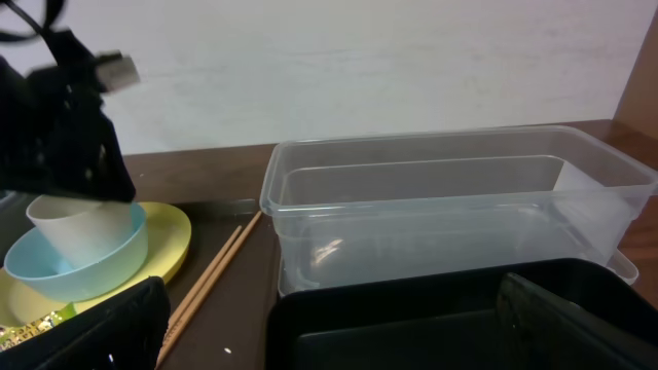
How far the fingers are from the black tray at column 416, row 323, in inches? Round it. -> 8 inches
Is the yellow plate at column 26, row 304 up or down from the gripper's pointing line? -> down
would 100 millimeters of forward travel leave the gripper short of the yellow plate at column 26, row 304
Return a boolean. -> true
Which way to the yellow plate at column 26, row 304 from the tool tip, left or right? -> left
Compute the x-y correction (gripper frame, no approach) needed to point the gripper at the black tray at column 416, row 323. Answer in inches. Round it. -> right by 3 inches; down by 6 inches
